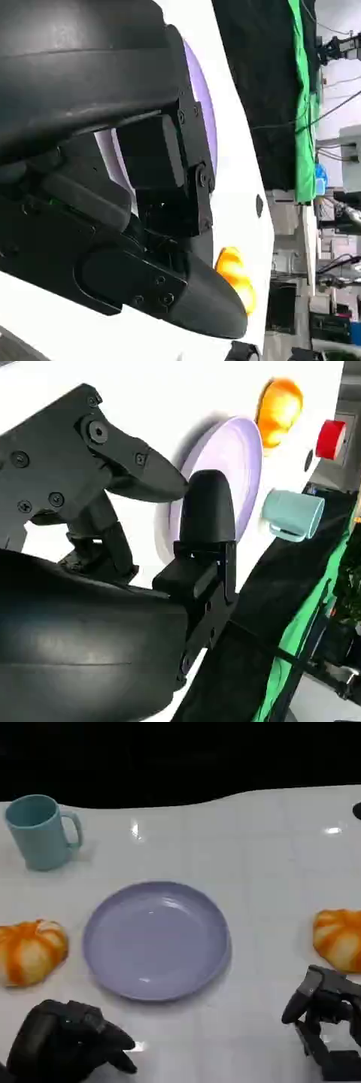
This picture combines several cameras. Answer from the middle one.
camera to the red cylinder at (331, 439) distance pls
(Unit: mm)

approximately 710 mm

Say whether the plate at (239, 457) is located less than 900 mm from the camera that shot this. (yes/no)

yes

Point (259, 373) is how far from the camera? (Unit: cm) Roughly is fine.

approximately 38 cm

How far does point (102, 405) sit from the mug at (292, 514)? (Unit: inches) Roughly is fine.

approximately 16 in

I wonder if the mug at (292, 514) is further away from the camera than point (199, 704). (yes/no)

no

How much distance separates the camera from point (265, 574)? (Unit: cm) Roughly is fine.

approximately 101 cm

